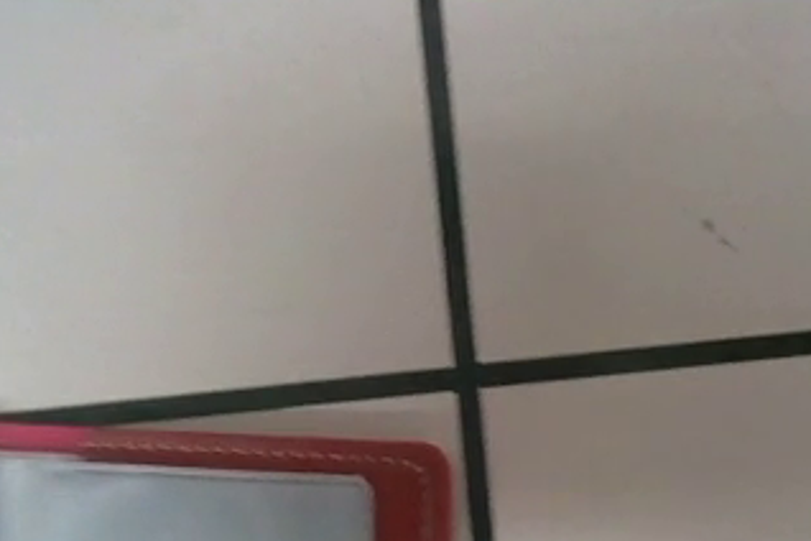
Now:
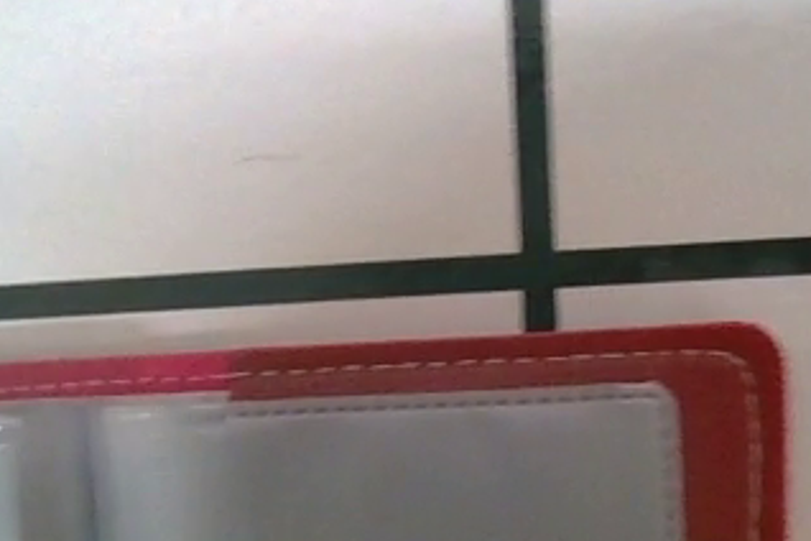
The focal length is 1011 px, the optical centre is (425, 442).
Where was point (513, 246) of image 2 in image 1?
[449, 361]
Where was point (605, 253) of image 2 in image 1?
[512, 364]
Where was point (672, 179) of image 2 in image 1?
[554, 312]
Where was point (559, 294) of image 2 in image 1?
[482, 393]
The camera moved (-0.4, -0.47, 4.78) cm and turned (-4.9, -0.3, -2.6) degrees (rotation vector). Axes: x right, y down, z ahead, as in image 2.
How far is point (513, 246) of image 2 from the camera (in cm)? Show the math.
Same point in image 1: (449, 361)
Lens distortion: small
Without the rotation = (449, 361) rotated by (4.9, 0.3, 2.6) degrees = (460, 274)
Parallax in x = 460 − 513 = -53 px
Pixels from centre = 460 − 425 = 35 px
Depth = (focal length × move right − pixels from centre × move ahead) / parallax = (1011 × (-0.4) − 35 × 4.78) / (-53) = (-404.4 − 167.3) / (-53) = -571.7 / (-53) = 10.8 cm
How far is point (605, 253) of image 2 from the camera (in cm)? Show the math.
Same point in image 1: (512, 364)
Lens distortion: small
Without the rotation = (512, 364) rotated by (4.9, 0.3, 2.6) degrees = (524, 280)
Parallax in x = 524 − 605 = -81 px
Pixels from centre = 524 − 425 = 99 px
Depth = (focal length × move right − pixels from centre × move ahead) / parallax = (1011 × (-0.4) − 99 × 4.78) / (-81) = (-404.4 − 473.22) / (-81) = -877.62 / (-81) = 10.8 cm
